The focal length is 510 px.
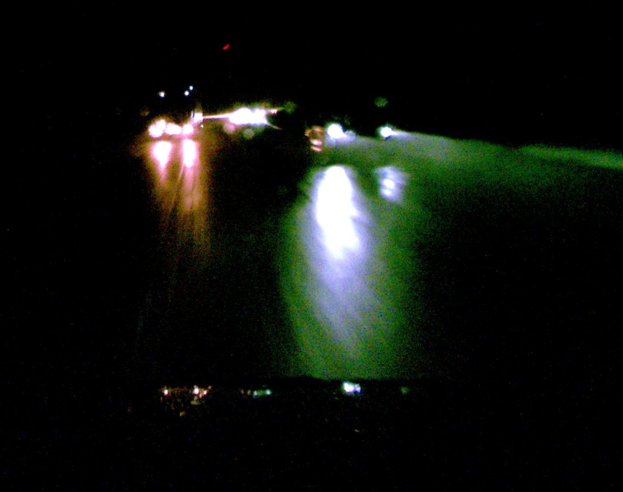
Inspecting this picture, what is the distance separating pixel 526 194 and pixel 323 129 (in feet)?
33.6

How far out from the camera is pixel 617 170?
38.0 feet

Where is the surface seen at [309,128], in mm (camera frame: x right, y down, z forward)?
(2, -4561, 20303)

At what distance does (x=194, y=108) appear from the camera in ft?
117

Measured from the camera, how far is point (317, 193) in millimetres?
11211

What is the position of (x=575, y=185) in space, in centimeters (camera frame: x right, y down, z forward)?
(560, -142, 1252)

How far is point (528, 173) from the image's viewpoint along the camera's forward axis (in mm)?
14100

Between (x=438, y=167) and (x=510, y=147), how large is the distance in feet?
7.31

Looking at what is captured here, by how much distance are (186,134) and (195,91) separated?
513 cm

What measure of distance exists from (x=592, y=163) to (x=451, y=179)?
2.79 metres

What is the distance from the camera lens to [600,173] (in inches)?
473

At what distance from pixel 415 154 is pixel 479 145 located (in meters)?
4.42

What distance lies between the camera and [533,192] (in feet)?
38.0

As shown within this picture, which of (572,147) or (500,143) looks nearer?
(572,147)

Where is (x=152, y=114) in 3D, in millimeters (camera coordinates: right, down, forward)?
(-15640, -12780, 48479)

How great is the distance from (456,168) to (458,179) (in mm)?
2321

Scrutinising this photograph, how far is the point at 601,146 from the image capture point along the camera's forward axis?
39.6ft

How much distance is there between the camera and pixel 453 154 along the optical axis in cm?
1771

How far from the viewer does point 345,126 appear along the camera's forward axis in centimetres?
2041
